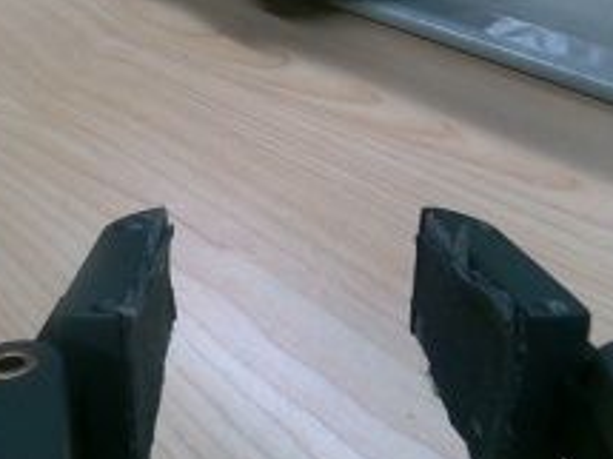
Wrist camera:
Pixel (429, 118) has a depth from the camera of 25.8 cm.
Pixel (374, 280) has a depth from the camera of 21.4 cm.
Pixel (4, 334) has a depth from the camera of 21.1 cm.
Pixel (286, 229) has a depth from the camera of 23.0 cm.
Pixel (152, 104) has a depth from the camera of 27.8 cm.
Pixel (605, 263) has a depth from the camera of 21.1 cm.
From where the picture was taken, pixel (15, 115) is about 28.3 cm away.
